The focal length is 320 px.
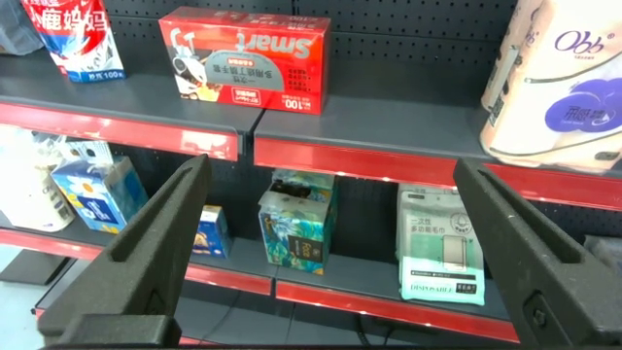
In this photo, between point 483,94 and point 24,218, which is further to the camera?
point 24,218

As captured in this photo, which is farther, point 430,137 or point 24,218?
point 24,218

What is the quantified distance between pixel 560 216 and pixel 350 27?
682mm

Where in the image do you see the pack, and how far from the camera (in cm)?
(559, 87), 33.9 cm

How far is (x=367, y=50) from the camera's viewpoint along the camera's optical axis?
0.617 m

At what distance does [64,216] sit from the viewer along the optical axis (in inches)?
29.96

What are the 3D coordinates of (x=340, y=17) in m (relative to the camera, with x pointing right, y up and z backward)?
(0.056, 0.303, -0.590)

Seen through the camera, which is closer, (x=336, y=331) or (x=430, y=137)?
(x=430, y=137)

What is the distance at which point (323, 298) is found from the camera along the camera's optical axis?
68.9 cm

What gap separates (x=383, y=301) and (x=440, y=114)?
40.8 cm

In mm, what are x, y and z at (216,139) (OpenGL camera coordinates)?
(-133, 58, -451)

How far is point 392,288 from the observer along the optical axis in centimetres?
70.1

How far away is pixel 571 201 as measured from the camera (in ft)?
1.349

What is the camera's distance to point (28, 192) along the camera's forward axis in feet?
2.311

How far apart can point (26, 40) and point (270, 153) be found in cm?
57.3

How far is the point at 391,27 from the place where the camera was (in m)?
0.586

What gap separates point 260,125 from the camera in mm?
460

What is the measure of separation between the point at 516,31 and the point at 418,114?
15.6 centimetres
